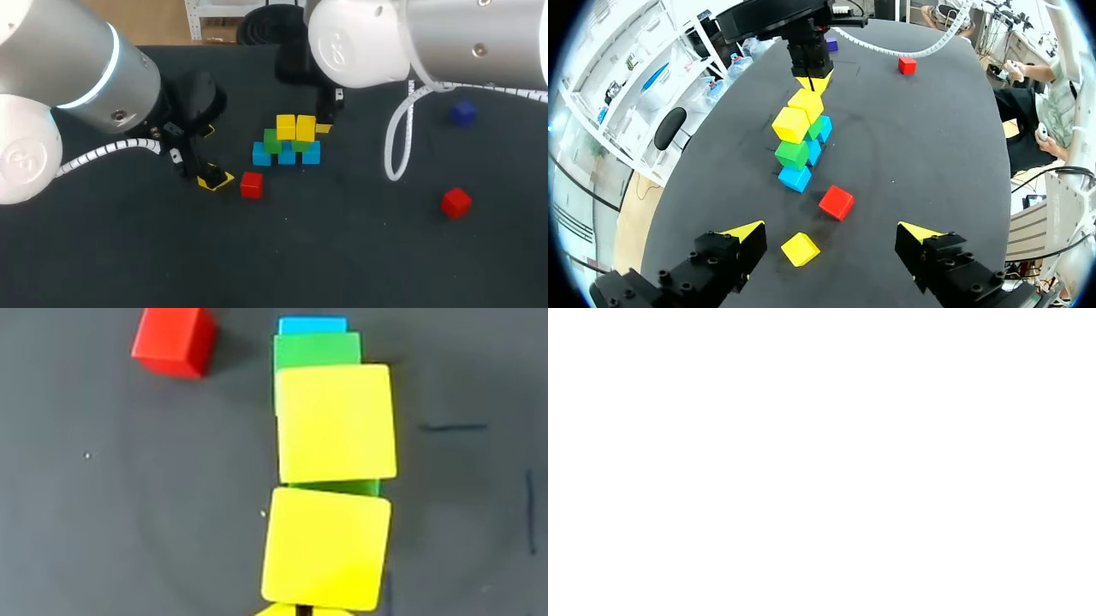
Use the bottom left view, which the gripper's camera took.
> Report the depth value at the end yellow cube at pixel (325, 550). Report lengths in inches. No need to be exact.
It's roughly 4 inches from the lens.
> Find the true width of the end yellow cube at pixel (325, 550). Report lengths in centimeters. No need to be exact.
My estimate is 3 centimeters.
